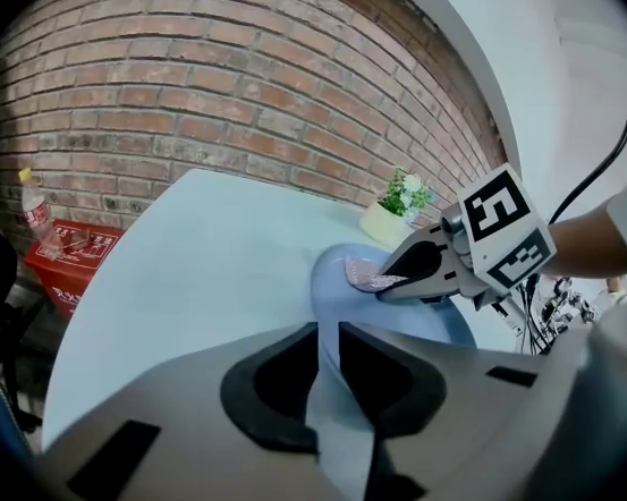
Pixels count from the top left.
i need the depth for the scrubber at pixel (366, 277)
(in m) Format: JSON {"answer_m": 0.214}
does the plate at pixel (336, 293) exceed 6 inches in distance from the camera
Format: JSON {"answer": true}
